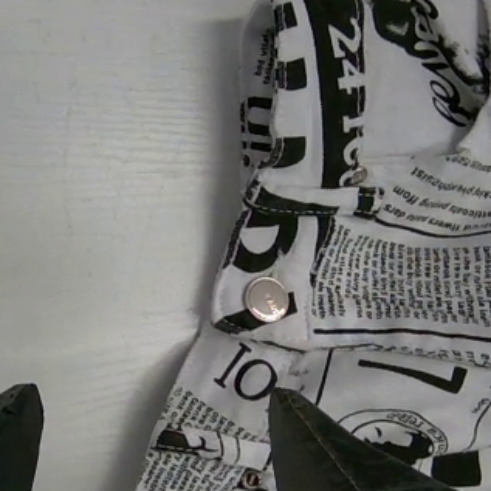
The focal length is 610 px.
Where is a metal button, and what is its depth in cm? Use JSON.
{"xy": [268, 299], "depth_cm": 23.7}
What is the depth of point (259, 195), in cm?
22.0
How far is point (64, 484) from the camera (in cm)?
24.5
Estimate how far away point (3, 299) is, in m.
0.224
